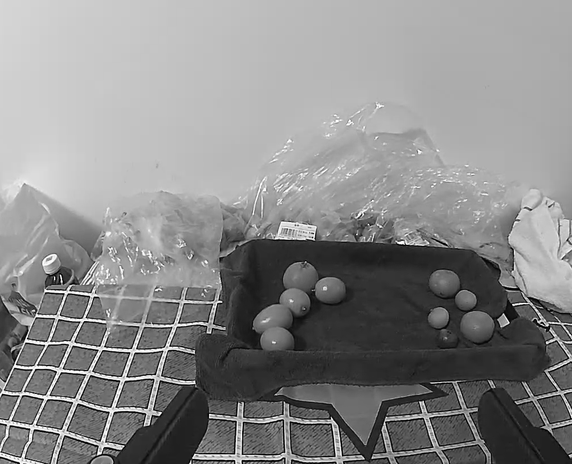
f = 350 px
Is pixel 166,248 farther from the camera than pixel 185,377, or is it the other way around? pixel 166,248
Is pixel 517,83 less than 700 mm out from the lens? Yes
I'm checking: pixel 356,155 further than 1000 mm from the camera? No
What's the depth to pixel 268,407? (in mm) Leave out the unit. 284
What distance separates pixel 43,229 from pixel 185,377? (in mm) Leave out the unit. 388
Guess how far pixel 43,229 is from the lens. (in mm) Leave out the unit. 486
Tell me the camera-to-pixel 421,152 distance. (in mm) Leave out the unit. 543
